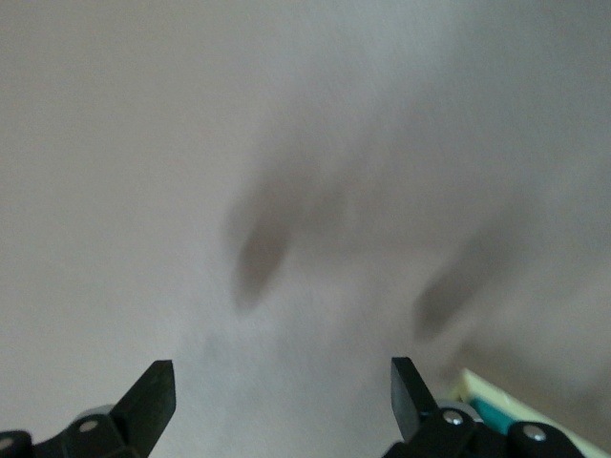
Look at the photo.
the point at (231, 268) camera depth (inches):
7
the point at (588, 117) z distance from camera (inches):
5
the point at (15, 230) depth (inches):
8
